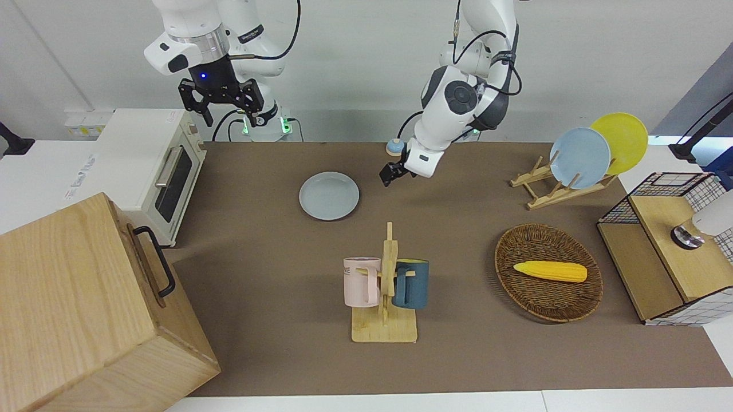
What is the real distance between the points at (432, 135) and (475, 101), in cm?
10.6
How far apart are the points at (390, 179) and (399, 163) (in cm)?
5.4
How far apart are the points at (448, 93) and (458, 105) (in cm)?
3.0
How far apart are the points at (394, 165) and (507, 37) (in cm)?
37.3
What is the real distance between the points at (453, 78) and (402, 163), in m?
0.235
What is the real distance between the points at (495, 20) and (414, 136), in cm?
30.5
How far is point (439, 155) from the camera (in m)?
0.782
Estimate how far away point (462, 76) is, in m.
0.729
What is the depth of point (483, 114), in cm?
75.4
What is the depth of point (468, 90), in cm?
67.9
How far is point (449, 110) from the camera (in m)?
0.671
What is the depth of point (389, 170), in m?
0.868
